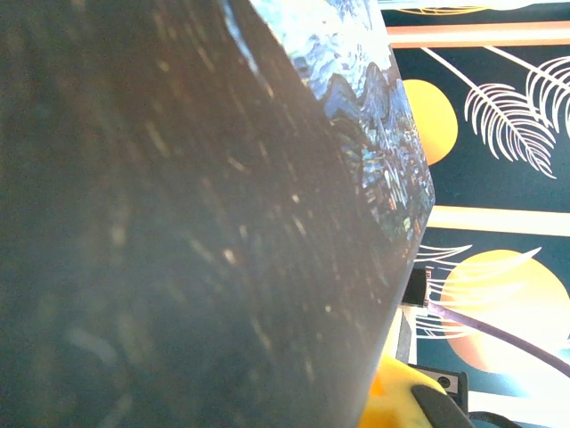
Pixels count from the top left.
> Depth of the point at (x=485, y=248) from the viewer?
In camera coordinates, the point at (x=485, y=248) has a depth of 662 mm.
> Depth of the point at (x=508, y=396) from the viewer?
In camera coordinates, the point at (x=508, y=396) has a depth of 656 mm.
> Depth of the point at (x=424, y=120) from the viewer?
In camera coordinates, the point at (x=424, y=120) has a depth of 686 mm.
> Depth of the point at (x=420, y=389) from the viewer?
In camera coordinates, the point at (x=420, y=389) has a depth of 62 mm.
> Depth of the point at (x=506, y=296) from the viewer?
In camera coordinates, the point at (x=506, y=296) has a depth of 654 mm.
